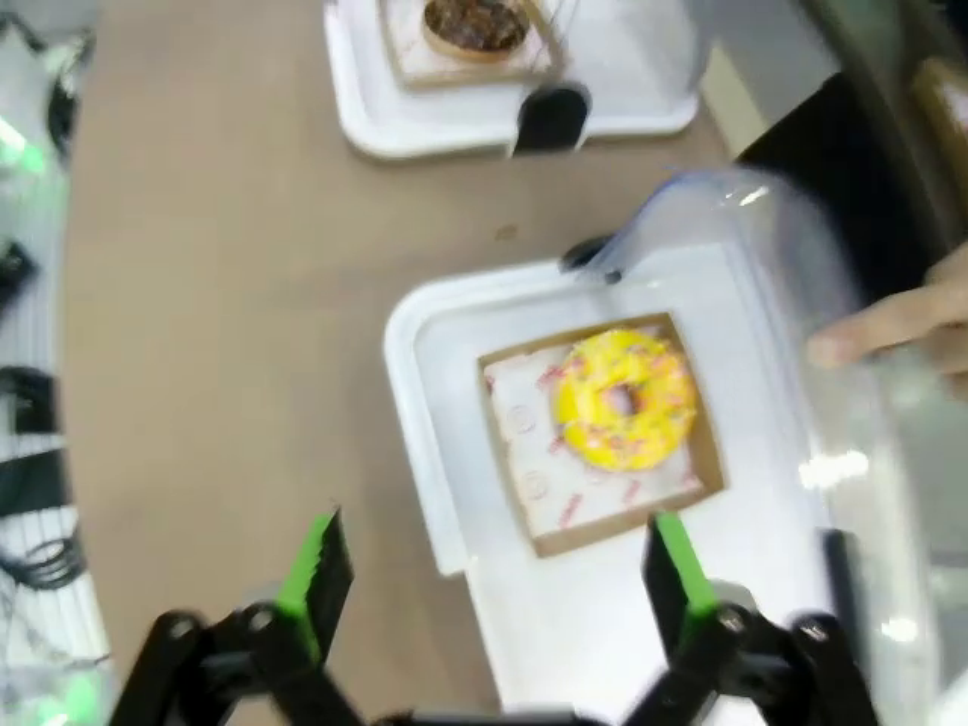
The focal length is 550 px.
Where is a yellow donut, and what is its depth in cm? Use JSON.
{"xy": [626, 394], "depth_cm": 35.2}
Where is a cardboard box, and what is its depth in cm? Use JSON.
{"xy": [552, 483], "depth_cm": 35.6}
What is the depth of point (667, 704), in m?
0.077
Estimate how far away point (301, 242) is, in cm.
37.1
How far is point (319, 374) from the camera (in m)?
0.354
